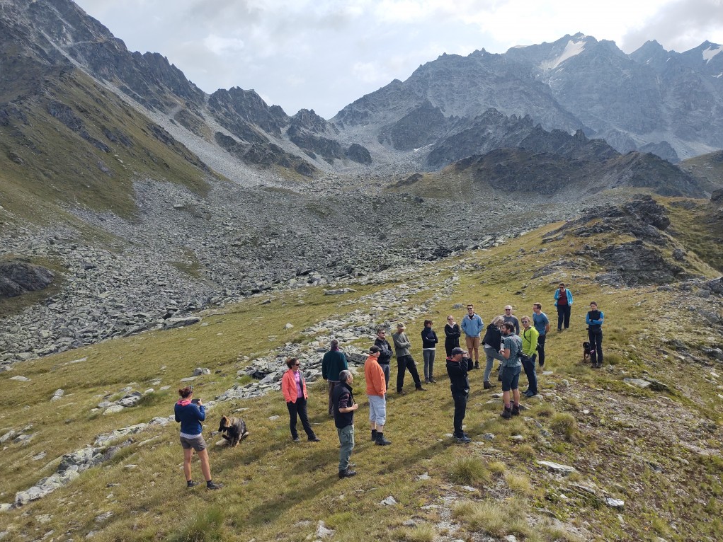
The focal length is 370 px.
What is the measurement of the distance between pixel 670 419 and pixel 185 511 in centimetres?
1651

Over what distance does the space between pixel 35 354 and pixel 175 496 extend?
39.1 metres

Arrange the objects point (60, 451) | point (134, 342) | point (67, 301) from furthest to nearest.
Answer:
point (67, 301)
point (134, 342)
point (60, 451)

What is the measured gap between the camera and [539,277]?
4046 centimetres

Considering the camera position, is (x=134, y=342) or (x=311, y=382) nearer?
(x=311, y=382)

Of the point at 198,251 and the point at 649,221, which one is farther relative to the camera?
the point at 198,251

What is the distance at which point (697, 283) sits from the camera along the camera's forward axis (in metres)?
27.8

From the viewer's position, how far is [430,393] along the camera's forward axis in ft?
54.7

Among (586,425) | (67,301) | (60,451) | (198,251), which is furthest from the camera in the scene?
(198,251)

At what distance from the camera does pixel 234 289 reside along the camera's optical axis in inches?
2312

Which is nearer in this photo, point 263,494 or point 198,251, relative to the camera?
point 263,494

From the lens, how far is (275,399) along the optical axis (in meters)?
17.6

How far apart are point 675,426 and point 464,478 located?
9.00m

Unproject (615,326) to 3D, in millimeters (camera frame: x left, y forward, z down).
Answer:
(-14695, 21670, 3226)

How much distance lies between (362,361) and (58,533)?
14401 millimetres

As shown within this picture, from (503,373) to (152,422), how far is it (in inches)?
635

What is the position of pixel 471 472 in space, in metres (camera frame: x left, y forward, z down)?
(-2.91, 9.93, 5.35)

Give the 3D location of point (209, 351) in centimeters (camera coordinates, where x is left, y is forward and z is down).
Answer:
(1229, 3020, 650)

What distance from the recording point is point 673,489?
34.4 ft

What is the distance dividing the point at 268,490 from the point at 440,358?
550 inches

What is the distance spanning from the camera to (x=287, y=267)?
2782 inches

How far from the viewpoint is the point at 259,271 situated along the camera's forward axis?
68043 mm

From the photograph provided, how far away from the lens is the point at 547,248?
50966 mm
